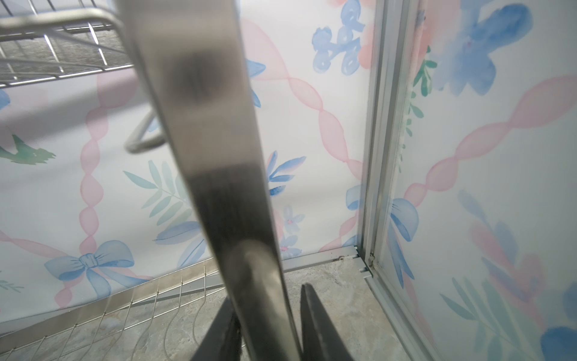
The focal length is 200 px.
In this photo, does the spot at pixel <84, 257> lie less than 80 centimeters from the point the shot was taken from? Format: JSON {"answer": true}
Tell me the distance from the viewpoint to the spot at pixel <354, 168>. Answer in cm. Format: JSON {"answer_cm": 34.1}
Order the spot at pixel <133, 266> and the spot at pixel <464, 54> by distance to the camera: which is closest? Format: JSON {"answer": "spot at pixel <464, 54>"}
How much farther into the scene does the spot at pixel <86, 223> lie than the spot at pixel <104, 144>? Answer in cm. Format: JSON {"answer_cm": 4.8}
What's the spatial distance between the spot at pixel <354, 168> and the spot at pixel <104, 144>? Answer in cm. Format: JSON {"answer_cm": 37.6}
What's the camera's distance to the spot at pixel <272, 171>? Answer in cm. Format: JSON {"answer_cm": 32.9}
